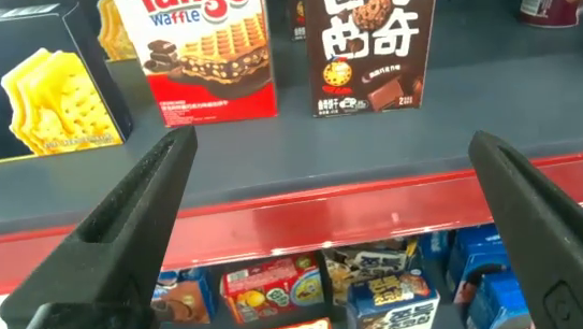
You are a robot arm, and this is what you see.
What's the depth of point [335, 102] in this frame (centimetres)? Return JSON.
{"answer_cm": 28.7}

Not the pixel distance, the real one: how far is point [414, 303] from point [411, 147] (centimetres)? Return JSON.
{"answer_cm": 27.7}

Distance from point [156, 8] to point [335, 102] (centimetres)? Return JSON.
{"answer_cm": 14.8}

